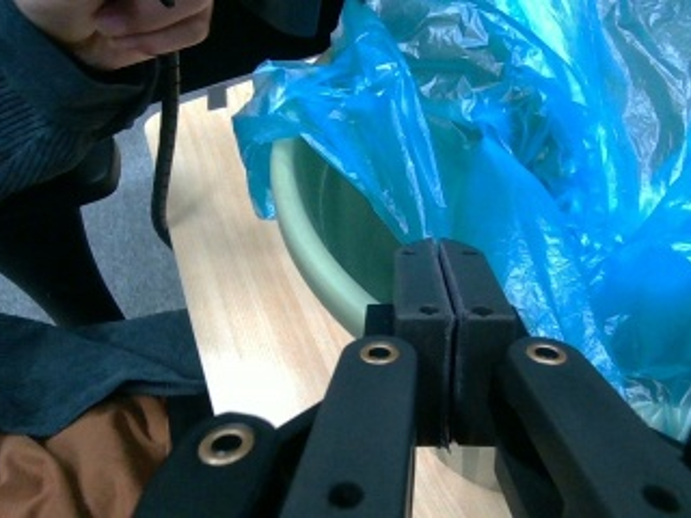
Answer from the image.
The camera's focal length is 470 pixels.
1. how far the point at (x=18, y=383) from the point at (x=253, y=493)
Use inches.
about 16.8 inches
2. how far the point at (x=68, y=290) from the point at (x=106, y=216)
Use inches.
about 39.1 inches
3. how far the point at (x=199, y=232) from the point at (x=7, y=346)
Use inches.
about 6.9 inches
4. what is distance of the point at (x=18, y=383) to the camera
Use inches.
about 15.5 inches
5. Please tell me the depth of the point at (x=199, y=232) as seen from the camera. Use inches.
about 16.9 inches
